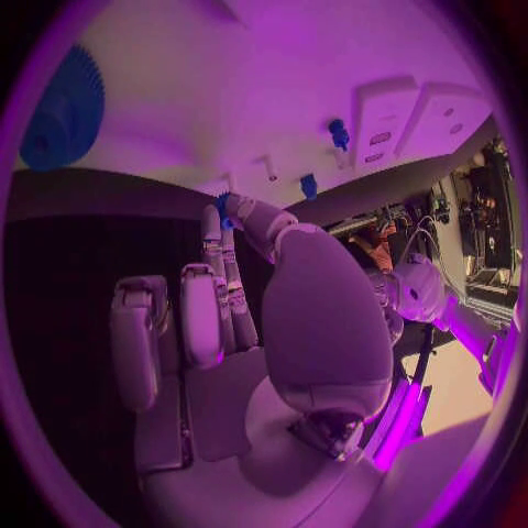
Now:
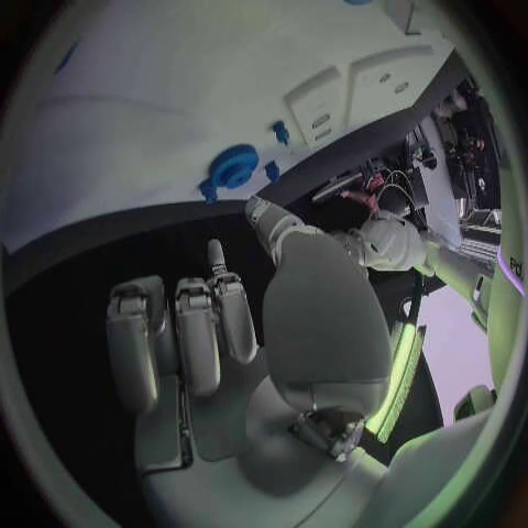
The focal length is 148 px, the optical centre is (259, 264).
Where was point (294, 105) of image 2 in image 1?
[365, 102]
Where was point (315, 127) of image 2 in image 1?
[372, 143]
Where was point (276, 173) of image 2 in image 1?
[313, 189]
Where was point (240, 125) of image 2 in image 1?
[297, 102]
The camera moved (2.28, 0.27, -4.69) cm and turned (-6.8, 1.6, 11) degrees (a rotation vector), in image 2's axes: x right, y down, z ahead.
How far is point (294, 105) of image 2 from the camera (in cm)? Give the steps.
In image 1: (365, 102)
Lens distortion: too large to triangulate
Depth ≈ 9.8 cm
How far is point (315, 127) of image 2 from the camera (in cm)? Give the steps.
In image 1: (372, 143)
Lens distortion: too large to triangulate
Depth ≈ 14.2 cm
